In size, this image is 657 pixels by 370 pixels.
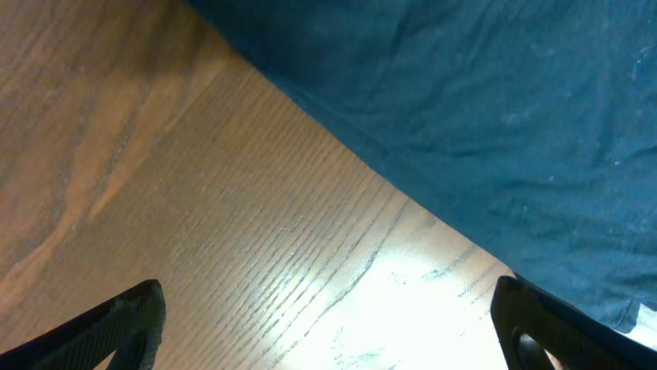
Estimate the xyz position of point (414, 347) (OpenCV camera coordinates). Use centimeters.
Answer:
(6.8, 12.6, 25.4)

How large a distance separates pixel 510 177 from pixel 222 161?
193 mm

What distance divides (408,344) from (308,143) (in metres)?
0.17

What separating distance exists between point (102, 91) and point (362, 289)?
21.4 cm

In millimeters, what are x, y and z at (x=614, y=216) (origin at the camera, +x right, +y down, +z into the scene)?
(207, 23, 236)

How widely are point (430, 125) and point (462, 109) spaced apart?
22 mm

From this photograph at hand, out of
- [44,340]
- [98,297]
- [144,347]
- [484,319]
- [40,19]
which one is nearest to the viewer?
[44,340]

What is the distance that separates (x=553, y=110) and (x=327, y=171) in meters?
0.15

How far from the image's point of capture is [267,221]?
22.5 cm

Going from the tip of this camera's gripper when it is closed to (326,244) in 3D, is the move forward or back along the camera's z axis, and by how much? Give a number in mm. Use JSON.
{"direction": "forward", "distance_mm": 138}

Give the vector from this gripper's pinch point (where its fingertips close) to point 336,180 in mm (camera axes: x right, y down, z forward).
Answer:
(7, -37, 131)

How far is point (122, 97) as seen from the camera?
203 millimetres

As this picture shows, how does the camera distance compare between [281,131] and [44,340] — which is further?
[281,131]

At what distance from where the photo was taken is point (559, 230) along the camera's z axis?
235mm

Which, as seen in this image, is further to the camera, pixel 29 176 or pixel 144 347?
pixel 29 176

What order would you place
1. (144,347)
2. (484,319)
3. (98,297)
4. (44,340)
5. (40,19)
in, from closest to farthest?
(44,340) < (144,347) < (40,19) < (98,297) < (484,319)

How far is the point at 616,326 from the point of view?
0.833 ft

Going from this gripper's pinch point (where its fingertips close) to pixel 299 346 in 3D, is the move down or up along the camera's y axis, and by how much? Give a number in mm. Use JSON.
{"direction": "down", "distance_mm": 84}

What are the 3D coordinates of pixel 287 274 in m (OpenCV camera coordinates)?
(-0.026, 0.064, 0.233)

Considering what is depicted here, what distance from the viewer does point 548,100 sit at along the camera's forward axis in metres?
0.21

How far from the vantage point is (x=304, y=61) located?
0.662 ft

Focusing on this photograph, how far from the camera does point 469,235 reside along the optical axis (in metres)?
0.23

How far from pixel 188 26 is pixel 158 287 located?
168 millimetres

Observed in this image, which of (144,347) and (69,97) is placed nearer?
(144,347)

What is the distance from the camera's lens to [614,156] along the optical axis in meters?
0.23

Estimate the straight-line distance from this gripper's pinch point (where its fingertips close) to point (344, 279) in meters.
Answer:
0.15

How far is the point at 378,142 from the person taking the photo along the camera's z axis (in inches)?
8.50
